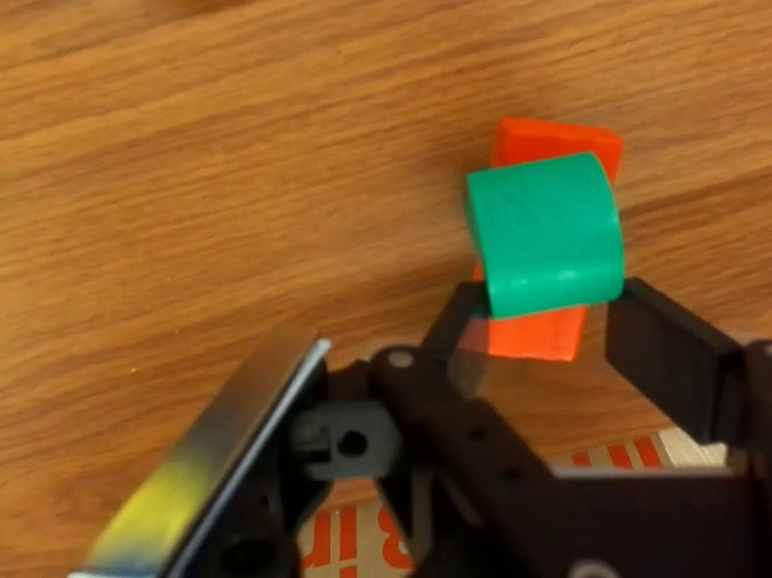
1. depth from camera for the green block near 548,232
Round it. Answer in a sentence.
Relative to the camera, the green block near 548,232 sits at a depth of 15 cm.
2. gripper aperture needed for the green block near 548,232? Round it. Answer in a sentence.
Edge to edge, the green block near 548,232 spans 3 cm.
3. Range to the orange block near 537,336? Round it. Answer in a sentence.
The photo places the orange block near 537,336 at a depth of 18 cm.
